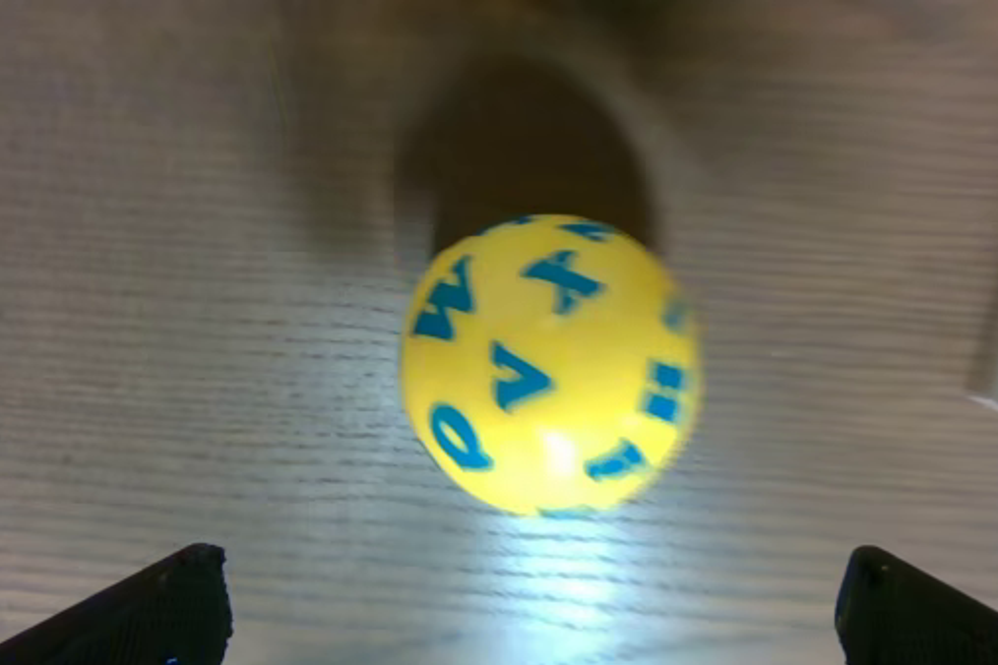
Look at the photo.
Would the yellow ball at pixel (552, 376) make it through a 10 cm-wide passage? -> Yes.
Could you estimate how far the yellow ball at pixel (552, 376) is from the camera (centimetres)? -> 11.3 cm.
